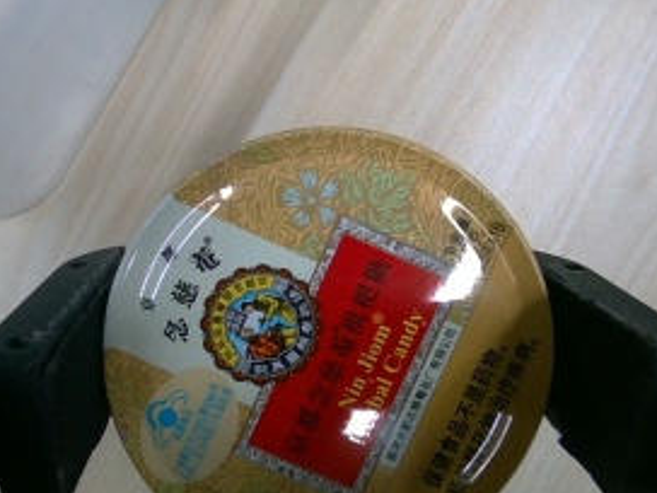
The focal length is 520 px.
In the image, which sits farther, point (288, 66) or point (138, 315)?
point (288, 66)

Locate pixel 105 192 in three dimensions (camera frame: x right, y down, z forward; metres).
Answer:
(-0.073, -0.018, 0.162)

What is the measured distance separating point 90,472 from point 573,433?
147 millimetres

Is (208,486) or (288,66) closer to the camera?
(208,486)

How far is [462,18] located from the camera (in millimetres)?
174

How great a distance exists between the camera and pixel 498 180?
0.578 feet

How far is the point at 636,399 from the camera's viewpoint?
0.073m

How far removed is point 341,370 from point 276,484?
20 millimetres

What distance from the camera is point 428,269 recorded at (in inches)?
3.10

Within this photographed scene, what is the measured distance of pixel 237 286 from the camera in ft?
0.251

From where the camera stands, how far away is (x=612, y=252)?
18.1 cm

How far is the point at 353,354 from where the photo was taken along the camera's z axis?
3.09 inches

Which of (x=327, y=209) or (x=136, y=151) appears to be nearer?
(x=327, y=209)

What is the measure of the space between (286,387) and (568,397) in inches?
1.76

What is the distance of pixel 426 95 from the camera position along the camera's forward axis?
173 millimetres

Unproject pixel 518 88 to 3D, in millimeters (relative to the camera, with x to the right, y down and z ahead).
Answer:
(60, -51, 176)

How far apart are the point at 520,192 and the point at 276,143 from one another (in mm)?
121

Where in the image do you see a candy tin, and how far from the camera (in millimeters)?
(327, 344), 78 millimeters
